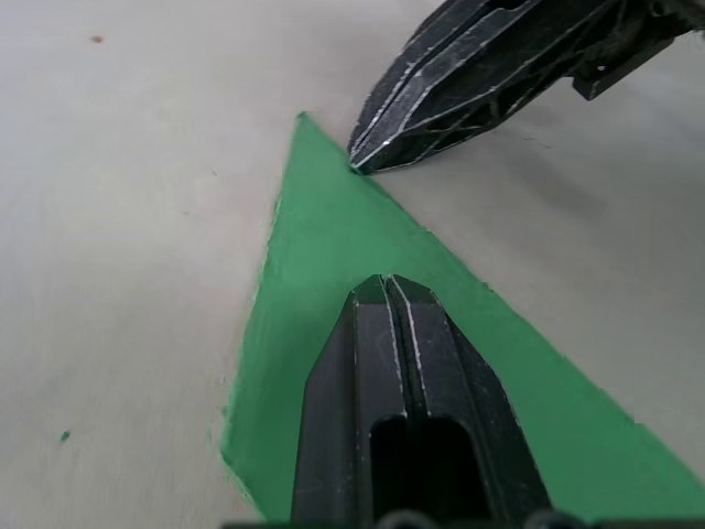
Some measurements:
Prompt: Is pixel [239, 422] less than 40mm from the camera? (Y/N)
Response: N

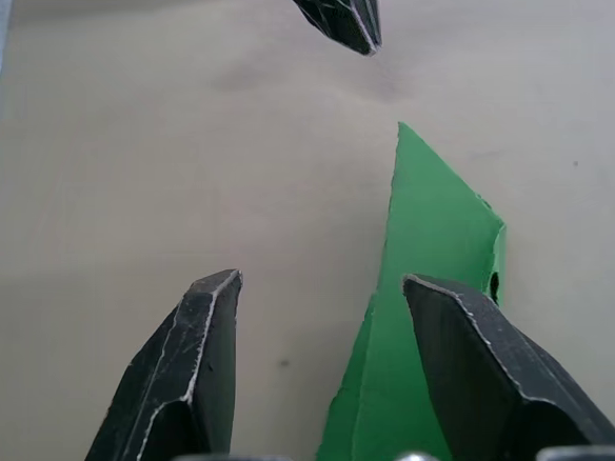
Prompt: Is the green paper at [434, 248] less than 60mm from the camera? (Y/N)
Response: N

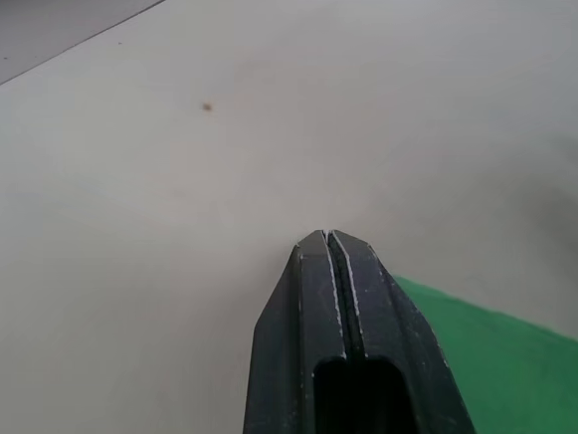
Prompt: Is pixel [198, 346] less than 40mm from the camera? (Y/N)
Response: N

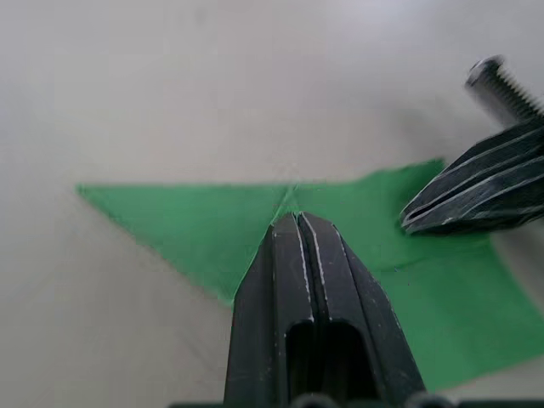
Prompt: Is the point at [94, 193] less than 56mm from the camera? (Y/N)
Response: N

